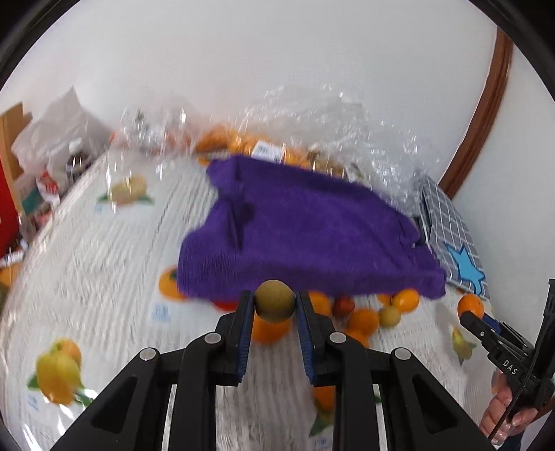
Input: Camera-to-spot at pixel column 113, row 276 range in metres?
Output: 0.157 m
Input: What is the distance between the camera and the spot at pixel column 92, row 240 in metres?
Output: 0.174 m
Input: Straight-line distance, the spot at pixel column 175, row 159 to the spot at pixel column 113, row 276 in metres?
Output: 0.205 m
